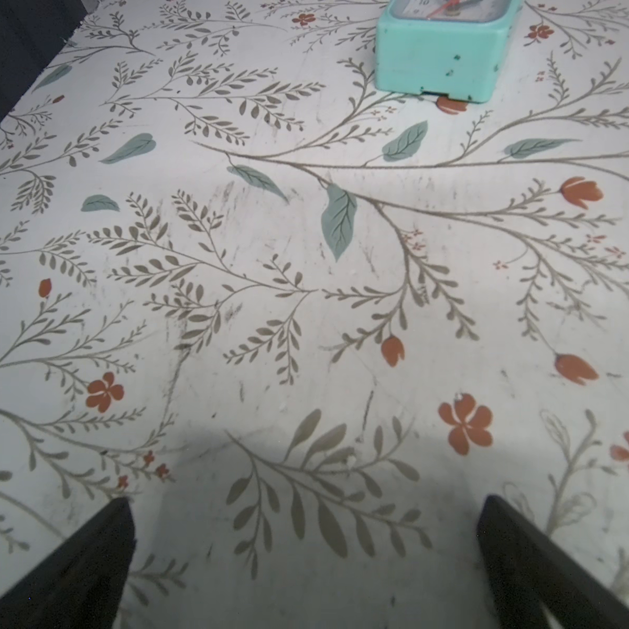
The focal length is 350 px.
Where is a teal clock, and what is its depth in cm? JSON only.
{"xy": [442, 40], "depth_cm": 16.0}
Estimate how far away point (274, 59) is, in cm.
22.0
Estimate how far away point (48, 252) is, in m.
0.171
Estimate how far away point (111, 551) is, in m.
0.084
